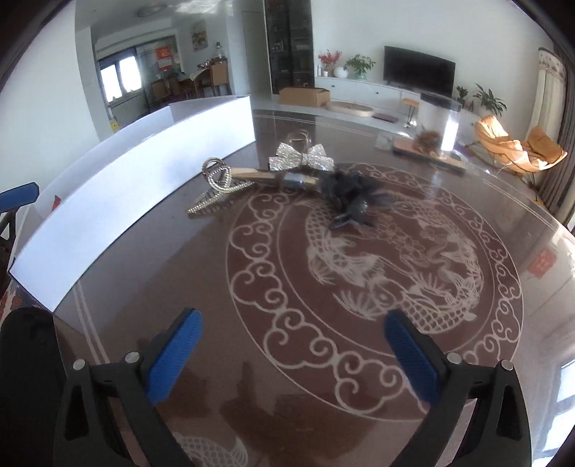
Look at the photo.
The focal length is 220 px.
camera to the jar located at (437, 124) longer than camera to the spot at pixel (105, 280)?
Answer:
Yes.
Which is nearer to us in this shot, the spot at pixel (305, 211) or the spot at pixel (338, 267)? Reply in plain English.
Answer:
Closer: the spot at pixel (338, 267)
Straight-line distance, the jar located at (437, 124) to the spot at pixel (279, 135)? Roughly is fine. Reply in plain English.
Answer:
About 32 cm, straight-line.
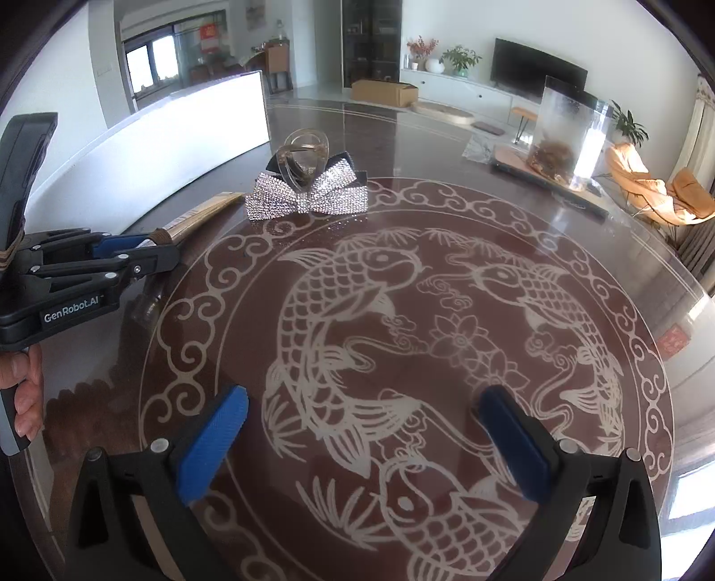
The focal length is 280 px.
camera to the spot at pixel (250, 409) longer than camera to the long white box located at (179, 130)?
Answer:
No.
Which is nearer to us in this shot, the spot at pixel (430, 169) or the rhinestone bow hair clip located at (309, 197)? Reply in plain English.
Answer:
Closer: the rhinestone bow hair clip located at (309, 197)
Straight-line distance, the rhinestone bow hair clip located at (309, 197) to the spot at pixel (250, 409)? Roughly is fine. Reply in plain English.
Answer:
About 14 cm, straight-line.
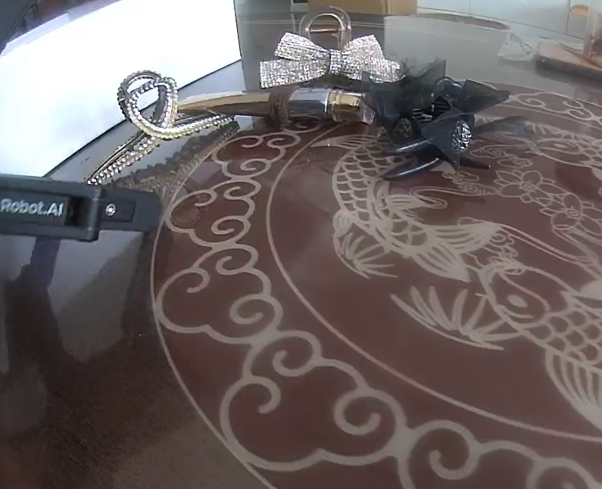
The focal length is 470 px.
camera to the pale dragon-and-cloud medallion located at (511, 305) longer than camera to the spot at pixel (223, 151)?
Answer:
No.
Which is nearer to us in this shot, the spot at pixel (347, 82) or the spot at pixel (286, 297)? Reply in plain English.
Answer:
Closer: the spot at pixel (286, 297)
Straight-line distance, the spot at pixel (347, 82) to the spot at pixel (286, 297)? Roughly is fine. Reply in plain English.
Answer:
About 17 cm, straight-line.
